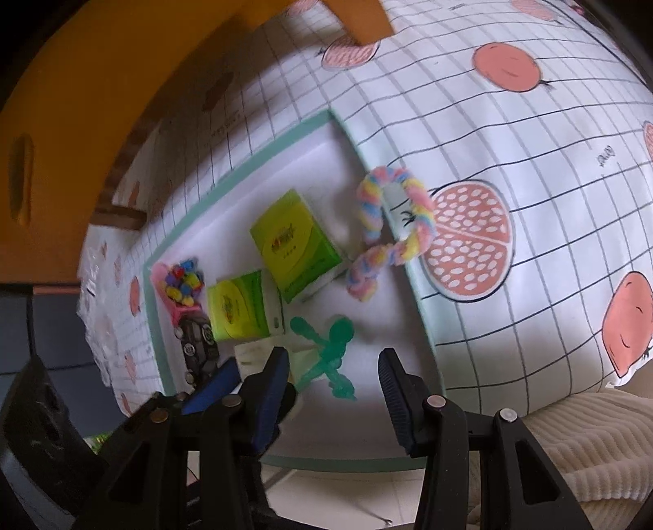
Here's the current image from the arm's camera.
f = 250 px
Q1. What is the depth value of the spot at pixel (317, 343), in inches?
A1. 5.8 inches.

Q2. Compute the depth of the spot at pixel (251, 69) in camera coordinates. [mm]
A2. 195 millimetres.

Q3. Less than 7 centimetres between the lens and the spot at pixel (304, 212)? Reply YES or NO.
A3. NO.

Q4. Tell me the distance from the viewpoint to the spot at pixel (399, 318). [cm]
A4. 12.4 centimetres.

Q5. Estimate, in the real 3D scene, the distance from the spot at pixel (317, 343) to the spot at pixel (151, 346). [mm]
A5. 273 millimetres.

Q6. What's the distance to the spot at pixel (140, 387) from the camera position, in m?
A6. 0.340 metres.

